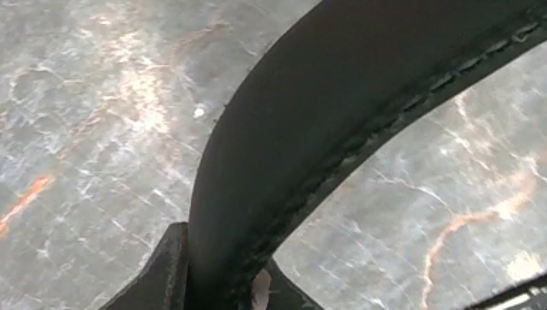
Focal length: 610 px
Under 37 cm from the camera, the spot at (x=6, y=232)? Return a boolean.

true

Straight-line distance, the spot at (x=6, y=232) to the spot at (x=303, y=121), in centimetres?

approx. 25.2 cm

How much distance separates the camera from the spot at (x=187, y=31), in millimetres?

approx. 273 mm

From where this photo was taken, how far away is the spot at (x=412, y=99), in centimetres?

approx. 8.0 cm

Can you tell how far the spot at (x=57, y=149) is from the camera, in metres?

approx. 0.284 m

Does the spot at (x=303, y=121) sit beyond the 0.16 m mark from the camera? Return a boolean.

false

